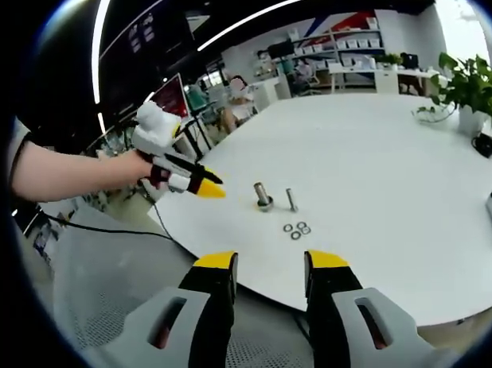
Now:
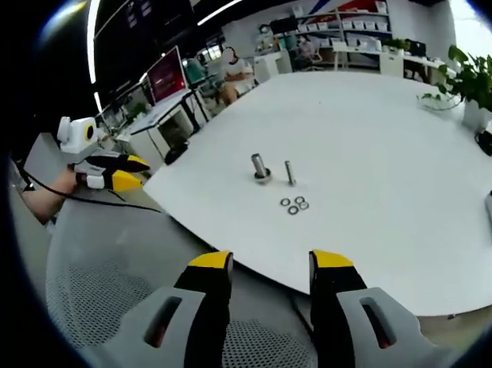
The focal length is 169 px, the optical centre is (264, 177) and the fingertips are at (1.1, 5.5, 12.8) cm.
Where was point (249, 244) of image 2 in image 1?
[253, 269]
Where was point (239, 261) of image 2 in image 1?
[243, 285]
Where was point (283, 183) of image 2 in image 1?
[285, 209]
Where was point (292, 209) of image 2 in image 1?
[295, 234]
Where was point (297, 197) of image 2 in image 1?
[299, 223]
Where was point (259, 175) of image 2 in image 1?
[261, 202]
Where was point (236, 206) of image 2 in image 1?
[240, 233]
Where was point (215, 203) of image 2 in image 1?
[219, 231]
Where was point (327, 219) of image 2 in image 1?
[329, 242]
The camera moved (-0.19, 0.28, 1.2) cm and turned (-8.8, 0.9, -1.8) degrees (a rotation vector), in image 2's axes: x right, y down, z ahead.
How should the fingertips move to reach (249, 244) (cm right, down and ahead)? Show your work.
Match in image 1: (253, 269)
Lens distortion: too large to triangulate
Depth by eye ≈ 26.9 cm
Right of the camera ≈ -2.5 cm
Down from the camera ≈ 11.3 cm
Offset = (right, down, depth) − fingertips = (-2.5, 11.3, 26.9) − (1.1, 5.5, 12.8) = (-3.6, 5.8, 14.1) cm
Between the fingers? no
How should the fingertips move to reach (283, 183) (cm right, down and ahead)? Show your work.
Match in image 1: (285, 209)
Lens distortion: small
With the camera's turn undone = (285, 209) rotated by (8.8, -0.9, 1.8) degrees = (281, 183)
Shift in x = 281 − 283 = -2 px, too small to triangulate
Depth by eye ≈ 34.4 cm
Right of the camera ≈ 4.0 cm
Down from the camera ≈ 1.1 cm
Offset = (right, down, depth) − fingertips = (4.0, 1.1, 34.4) − (1.1, 5.5, 12.8) = (2.9, -4.4, 21.6) cm
Between the fingers? no
